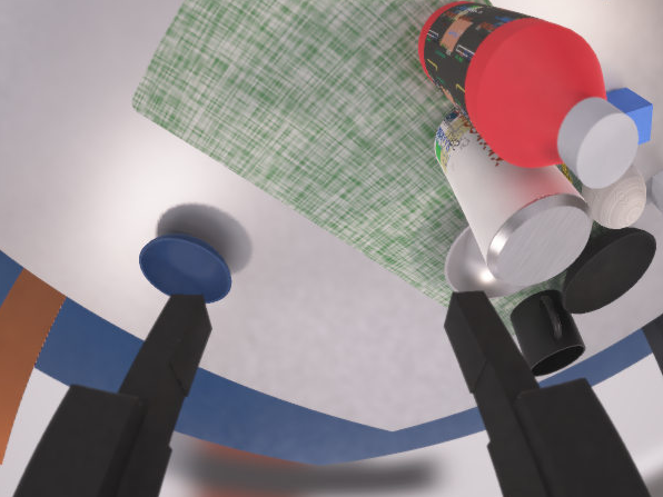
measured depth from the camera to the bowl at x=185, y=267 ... 33.2 cm.
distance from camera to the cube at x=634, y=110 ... 16.6 cm.
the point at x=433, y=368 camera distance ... 52.5 cm.
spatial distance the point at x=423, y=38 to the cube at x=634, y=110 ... 18.1 cm.
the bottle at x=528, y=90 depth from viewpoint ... 9.6 cm.
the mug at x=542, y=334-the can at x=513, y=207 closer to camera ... The can.
